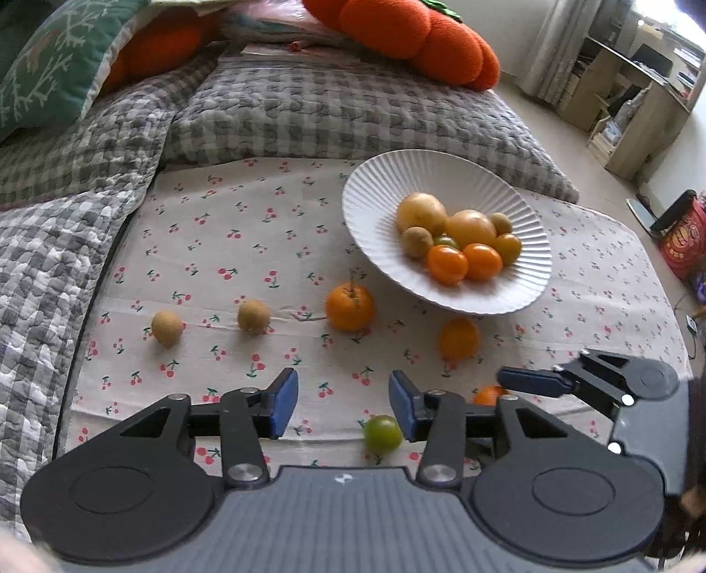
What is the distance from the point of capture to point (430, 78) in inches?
16.74

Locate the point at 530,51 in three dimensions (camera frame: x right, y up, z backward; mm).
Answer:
(1302, 1742, -1495)

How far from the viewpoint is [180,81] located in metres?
0.38

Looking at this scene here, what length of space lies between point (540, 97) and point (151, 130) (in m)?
2.46

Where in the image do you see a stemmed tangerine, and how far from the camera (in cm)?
(350, 307), 24.7 cm

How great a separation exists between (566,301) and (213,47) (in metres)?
0.74

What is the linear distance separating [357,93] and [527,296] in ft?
1.04

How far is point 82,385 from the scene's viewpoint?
0.679 feet

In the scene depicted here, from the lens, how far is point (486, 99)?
17.02 inches

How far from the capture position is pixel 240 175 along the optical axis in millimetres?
344

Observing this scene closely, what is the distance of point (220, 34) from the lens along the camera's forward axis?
0.43m

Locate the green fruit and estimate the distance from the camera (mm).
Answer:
(382,434), 206 mm

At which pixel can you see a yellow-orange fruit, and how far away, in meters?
(459, 338), 0.249 meters

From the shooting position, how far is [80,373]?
0.694ft

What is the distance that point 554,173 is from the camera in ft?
1.30

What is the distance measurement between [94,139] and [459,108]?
0.48 m

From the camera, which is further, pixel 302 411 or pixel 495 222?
pixel 495 222

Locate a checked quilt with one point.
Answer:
(58, 247)

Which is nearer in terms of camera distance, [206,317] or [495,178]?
[206,317]

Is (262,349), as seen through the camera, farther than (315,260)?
No

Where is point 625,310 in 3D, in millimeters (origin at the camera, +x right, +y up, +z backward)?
(384, -11, -323)
